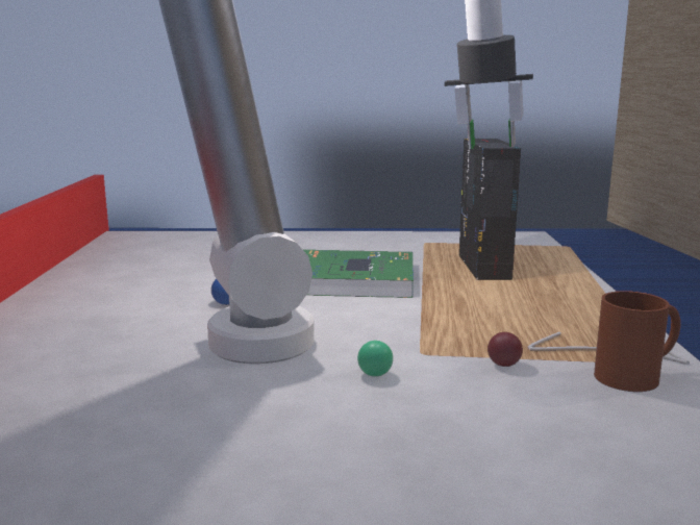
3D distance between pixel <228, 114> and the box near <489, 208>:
49.7 cm.
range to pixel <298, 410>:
70.2 cm.
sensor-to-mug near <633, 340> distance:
72.5 cm.
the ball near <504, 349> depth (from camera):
78.3 cm.
